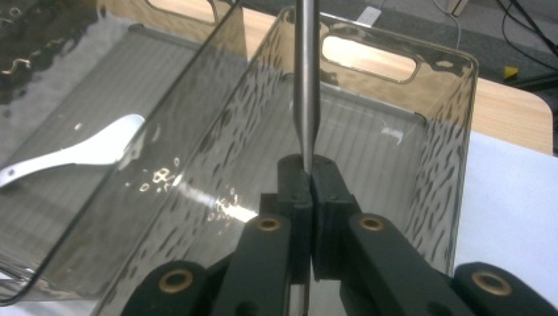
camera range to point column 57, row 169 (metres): 0.25
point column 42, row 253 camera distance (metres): 0.22
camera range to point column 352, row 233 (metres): 0.07
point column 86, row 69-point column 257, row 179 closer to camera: point column 257, row 179
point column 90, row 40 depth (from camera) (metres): 0.29
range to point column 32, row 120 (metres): 0.26
